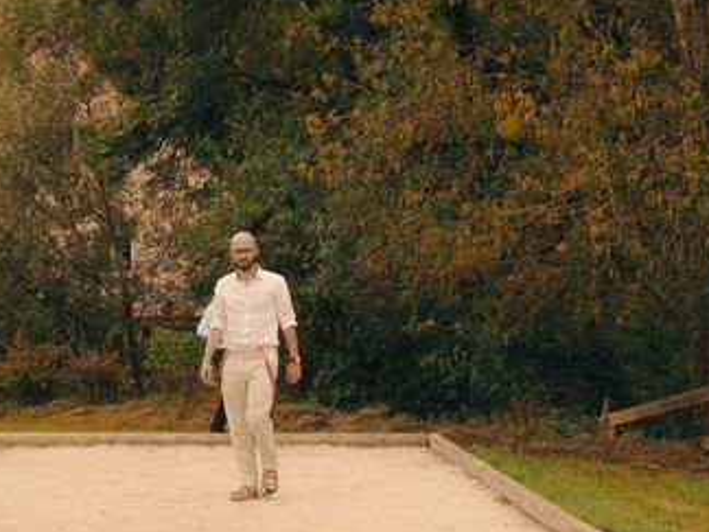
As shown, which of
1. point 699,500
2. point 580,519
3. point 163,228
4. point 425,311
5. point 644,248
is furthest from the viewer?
point 163,228

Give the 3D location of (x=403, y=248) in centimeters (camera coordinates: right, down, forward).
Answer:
(58, -20, 1868)

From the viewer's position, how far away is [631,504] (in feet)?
43.3

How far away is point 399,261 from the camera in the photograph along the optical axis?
18824 mm

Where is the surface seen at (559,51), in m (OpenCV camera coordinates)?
(2.34, -2.45, 18.21)

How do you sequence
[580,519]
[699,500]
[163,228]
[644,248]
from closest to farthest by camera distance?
[580,519]
[699,500]
[644,248]
[163,228]

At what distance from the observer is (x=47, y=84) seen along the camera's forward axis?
2796 cm

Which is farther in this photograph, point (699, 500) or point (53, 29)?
point (53, 29)

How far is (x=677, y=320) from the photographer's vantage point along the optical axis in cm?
2027

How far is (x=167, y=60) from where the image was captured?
26779 millimetres

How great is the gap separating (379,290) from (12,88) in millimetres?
9988

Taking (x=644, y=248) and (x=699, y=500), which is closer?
(x=699, y=500)

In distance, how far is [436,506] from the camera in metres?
12.3

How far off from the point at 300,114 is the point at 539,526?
13908 millimetres

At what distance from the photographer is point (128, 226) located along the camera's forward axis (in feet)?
88.8

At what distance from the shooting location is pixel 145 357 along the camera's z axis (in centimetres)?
2747

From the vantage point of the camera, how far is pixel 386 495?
42.6ft

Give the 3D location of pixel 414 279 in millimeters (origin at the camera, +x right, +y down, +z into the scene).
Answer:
(718, 159, 18827)

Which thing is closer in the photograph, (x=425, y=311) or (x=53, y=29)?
(x=425, y=311)

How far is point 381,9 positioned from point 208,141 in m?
7.35

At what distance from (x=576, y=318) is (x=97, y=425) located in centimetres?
740

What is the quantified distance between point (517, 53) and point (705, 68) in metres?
2.29

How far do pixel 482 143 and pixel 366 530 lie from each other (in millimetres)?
9852
